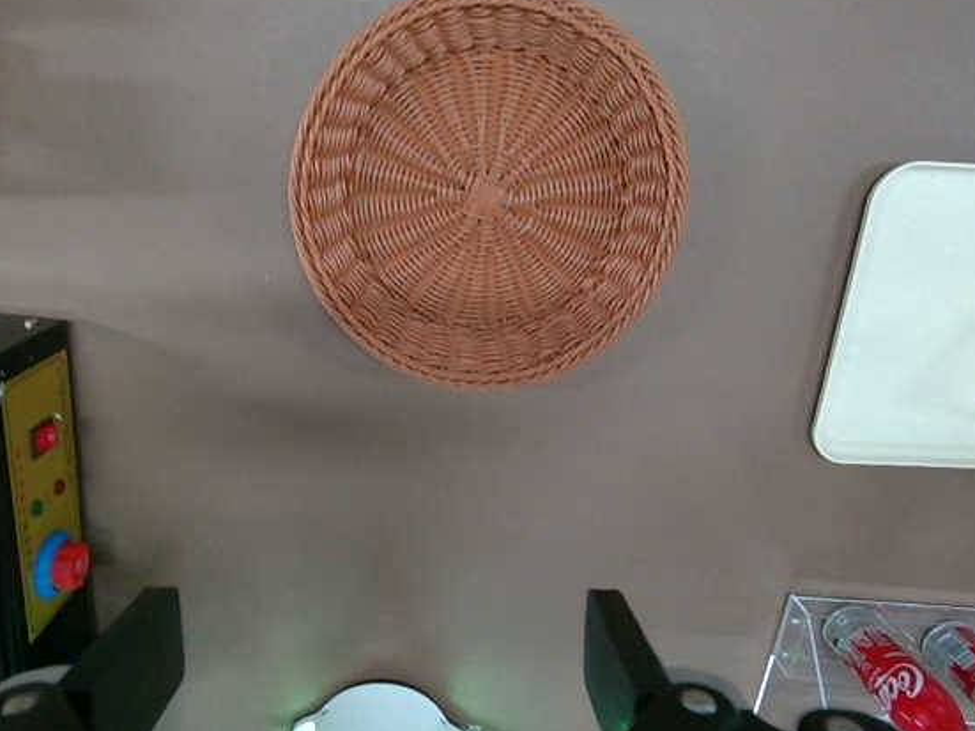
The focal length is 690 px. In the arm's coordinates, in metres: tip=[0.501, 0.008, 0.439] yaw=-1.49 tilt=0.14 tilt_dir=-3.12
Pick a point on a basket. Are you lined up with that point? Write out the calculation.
Basket: at (491, 179)
Going straight down, the gripper lands at: (426, 289)
Error right in the picture ~ 0.052 m
Error up in the picture ~ 0.088 m
Picture right, in the arm's axes = (cos(yaw), sin(yaw)) = (cos(-1.49), sin(-1.49)) = (0.081, -0.997)
Picture up, in the arm's axes = (-sin(yaw), cos(yaw)) = (0.997, 0.081)
Move = error right * picture right + error up * picture up = 0.052 * (0.081, -0.997) + 0.088 * (0.997, 0.081) = (0.092, -0.045) m
Goal = tip + move = (0.501, 0.008) + (0.092, -0.045) = (0.593, -0.037) m
Distance to move = sqrt(0.092**2 + (-0.045)**2) = 0.102 m
Lined up (within 0.02 m)? 0.102 >= 0.02, so no
